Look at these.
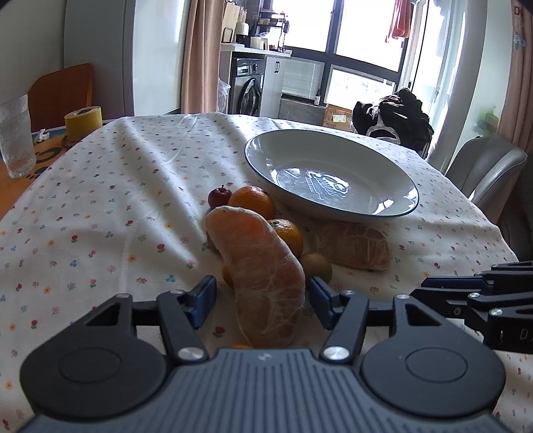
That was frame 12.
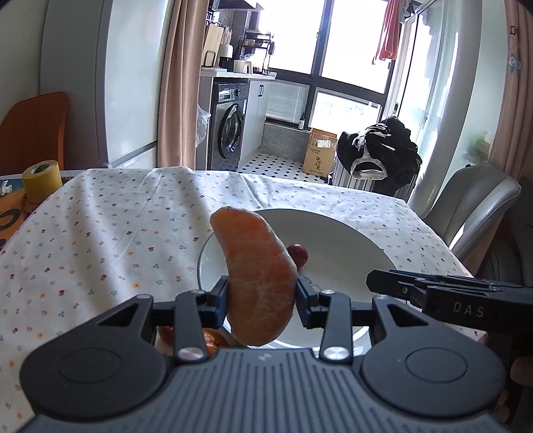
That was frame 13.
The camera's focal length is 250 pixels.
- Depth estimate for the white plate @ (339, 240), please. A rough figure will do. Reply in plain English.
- Somewhere near 11 inches.
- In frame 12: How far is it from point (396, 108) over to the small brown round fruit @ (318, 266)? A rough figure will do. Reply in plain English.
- They're about 47 inches apart.
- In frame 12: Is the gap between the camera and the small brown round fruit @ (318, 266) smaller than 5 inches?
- no
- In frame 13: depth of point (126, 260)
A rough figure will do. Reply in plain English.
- Roughly 10 inches.
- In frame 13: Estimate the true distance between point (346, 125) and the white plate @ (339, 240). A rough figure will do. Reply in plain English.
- It's about 103 inches.
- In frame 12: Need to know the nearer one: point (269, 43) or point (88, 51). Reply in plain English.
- I'd say point (88, 51).
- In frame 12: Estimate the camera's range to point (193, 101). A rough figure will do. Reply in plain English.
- 43 inches from the camera.
